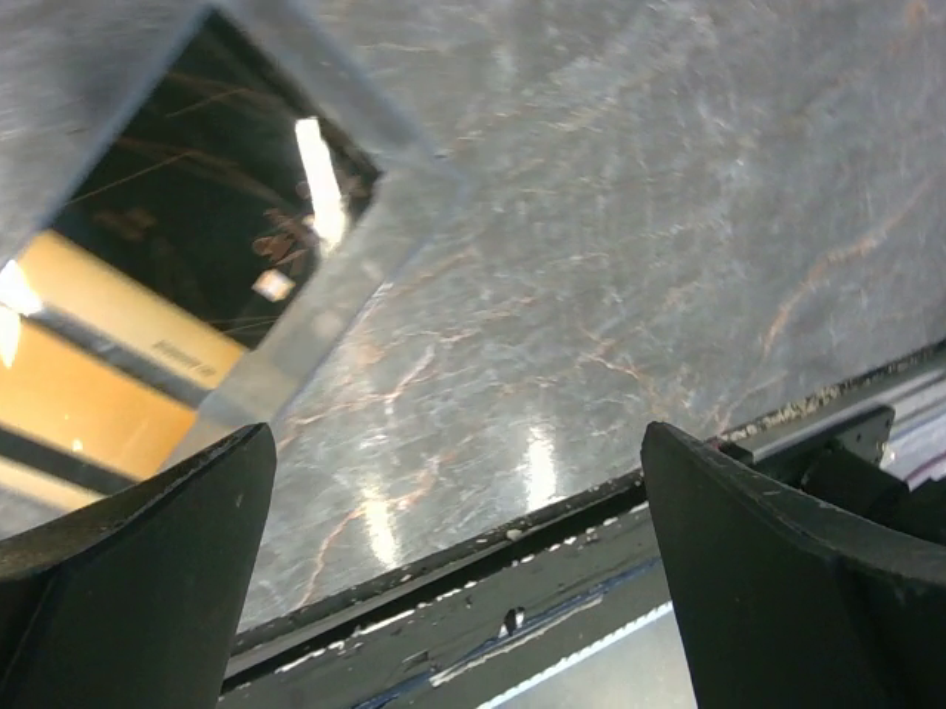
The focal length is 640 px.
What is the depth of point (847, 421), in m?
0.540
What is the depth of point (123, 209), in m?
0.211
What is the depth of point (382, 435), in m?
0.319
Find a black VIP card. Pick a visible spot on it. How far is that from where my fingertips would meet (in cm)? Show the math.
Where the fingertips would meet: pixel (457, 436), depth ~ 14.9 cm
Black VIP card: pixel (222, 180), depth ~ 22.2 cm
Forward = object depth - fingertip depth = 22.2 - 14.9 = 7.3 cm
Right of the fingertips ~ -8.3 cm
Down from the fingertips ~ -8.0 cm
Total distance = sqrt(forward**2 + right**2 + down**2) = sqrt(7.3**2 + (-8.3)**2 + (-8.0)**2) = 13.6 cm
